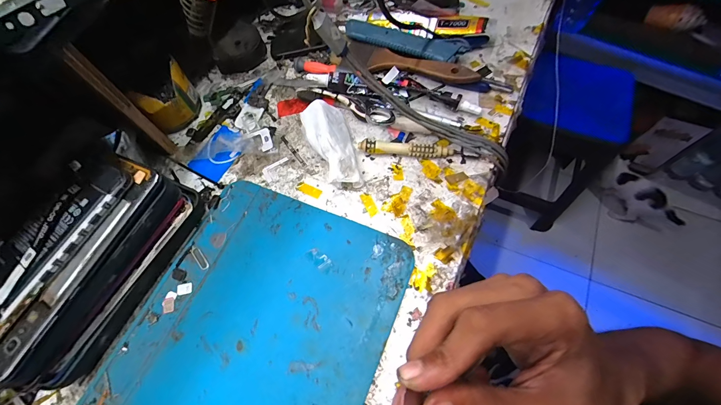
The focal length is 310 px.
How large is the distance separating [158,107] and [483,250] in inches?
42.91

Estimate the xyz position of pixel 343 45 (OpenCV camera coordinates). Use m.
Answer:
(-0.013, -0.117, 0.230)

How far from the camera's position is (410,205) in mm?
289

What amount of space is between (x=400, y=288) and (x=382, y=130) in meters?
0.167

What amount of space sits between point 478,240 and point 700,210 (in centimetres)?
75.2

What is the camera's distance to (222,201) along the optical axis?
302mm

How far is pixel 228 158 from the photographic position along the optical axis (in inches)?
12.78

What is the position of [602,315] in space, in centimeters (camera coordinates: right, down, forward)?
(79.5, 37.0, 100.8)

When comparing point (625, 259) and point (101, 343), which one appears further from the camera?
point (625, 259)

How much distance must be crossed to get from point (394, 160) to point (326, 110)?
3.35 inches

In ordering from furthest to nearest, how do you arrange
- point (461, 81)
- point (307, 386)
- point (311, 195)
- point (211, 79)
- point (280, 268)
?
point (211, 79)
point (461, 81)
point (311, 195)
point (280, 268)
point (307, 386)

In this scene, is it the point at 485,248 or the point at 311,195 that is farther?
the point at 485,248

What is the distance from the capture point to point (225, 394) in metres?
0.233

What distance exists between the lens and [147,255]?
0.248 metres

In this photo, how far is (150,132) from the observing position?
299 millimetres

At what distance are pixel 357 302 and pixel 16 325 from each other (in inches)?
8.81

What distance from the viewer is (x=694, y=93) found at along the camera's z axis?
0.765 meters

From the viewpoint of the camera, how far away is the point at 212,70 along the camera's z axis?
0.385 m

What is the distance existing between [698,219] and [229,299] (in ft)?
4.936

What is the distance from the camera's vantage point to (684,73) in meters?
0.749

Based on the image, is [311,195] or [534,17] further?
[534,17]

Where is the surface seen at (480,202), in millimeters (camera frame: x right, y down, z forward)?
(112, 0, 285)

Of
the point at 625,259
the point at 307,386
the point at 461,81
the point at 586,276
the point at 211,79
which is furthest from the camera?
the point at 625,259
